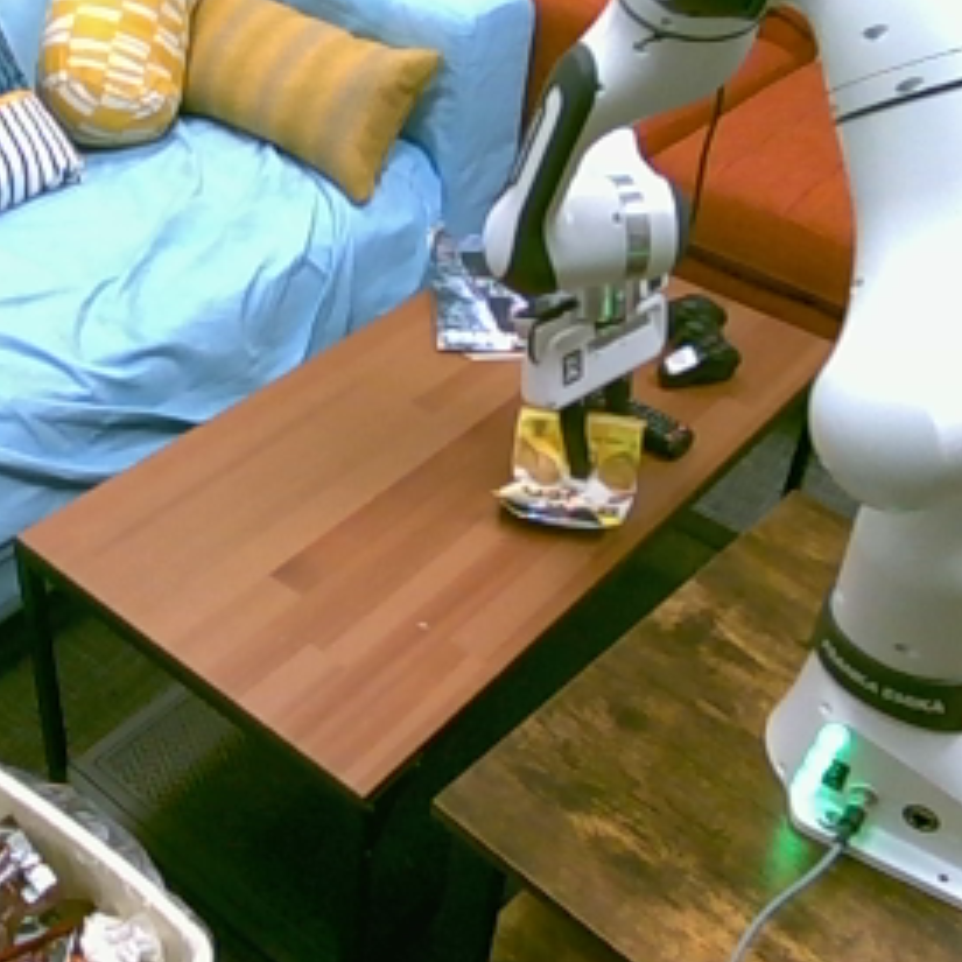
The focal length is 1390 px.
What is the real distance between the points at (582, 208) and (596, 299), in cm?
14.3
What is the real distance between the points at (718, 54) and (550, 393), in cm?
39.0
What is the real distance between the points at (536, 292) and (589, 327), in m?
0.141
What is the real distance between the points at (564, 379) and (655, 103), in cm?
33.4
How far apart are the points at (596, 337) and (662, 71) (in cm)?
36.5
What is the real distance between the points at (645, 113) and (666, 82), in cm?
3.6
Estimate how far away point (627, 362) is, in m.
1.382
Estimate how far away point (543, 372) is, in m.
1.302
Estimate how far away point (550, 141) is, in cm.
110.7
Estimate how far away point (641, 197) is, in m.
1.197
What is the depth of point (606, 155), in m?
1.243
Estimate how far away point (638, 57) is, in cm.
103.2
